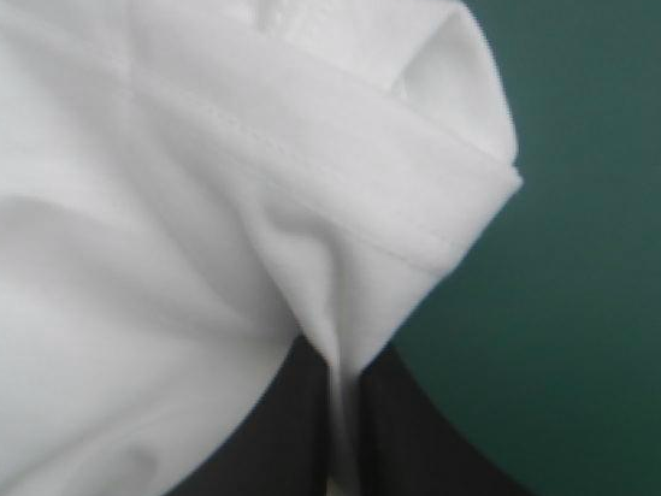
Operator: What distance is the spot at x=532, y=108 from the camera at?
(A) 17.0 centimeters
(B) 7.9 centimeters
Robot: (A)
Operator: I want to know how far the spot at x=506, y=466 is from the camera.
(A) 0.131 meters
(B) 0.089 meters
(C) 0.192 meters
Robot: (C)
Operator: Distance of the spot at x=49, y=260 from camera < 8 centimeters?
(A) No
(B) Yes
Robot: (A)
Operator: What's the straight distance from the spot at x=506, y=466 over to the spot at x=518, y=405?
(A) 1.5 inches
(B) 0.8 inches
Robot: (B)
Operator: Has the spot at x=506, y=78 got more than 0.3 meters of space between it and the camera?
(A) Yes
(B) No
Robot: (B)
